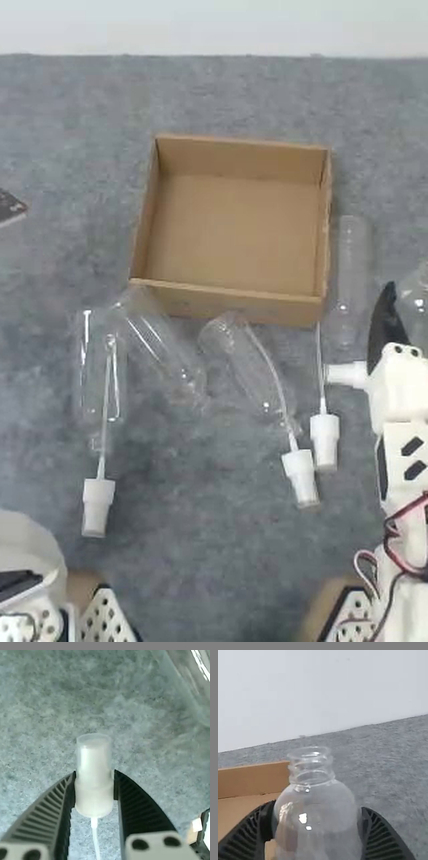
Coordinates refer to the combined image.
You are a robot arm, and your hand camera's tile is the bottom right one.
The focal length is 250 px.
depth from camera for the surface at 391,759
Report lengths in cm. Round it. Depth: 35 centimetres.
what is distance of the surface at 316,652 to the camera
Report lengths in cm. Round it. It's 41 centimetres away.
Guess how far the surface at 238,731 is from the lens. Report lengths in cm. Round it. The camera is 49 centimetres from the surface at 238,731.
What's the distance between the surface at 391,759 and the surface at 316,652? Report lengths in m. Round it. Approximately 0.22 metres.
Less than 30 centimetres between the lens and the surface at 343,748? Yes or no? No
